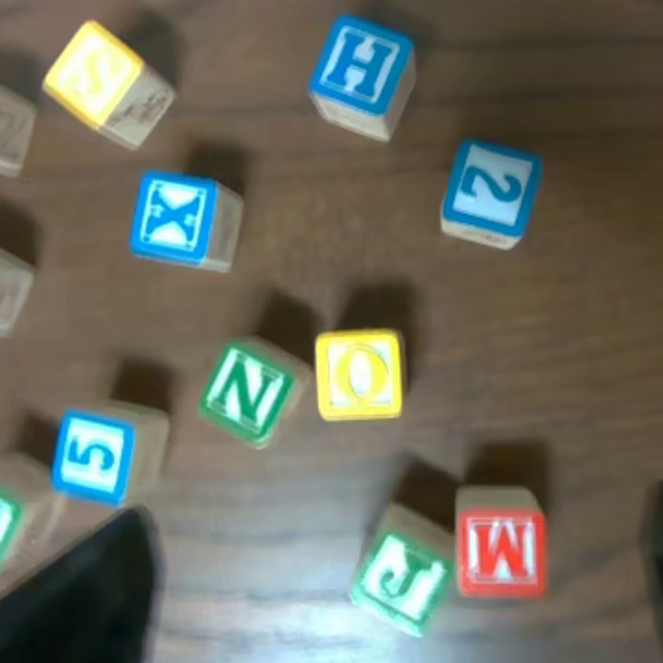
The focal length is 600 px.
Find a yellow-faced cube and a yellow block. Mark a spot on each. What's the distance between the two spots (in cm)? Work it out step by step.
Yellow-faced cube: pixel (358, 356), depth ≈ 21.8 cm
Yellow block: pixel (96, 70), depth ≈ 22.9 cm
Gap across the image ≈ 14.9 cm
Depth gap = 22.9 - 21.8 = 1.1 cm
Straight-line distance = sqrt(gap across the image^2 + depth gap^2) = sqrt(14.9^2 + 1.1^2) = 14.9 cm
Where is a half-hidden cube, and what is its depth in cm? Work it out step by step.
Location: (492, 186)
Edges: (450, 183), (530, 205)
Size in the image = sqrt((530 - 450)^2 + (205 - 183)^2) = 83 px
True size ≈ 2.9 cm
Depth = focal length * true size / size in the image = 600 * 2.9 / 83 = 21.0 cm
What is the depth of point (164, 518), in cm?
25.8
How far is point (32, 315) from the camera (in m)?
0.264
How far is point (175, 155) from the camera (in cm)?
25.8
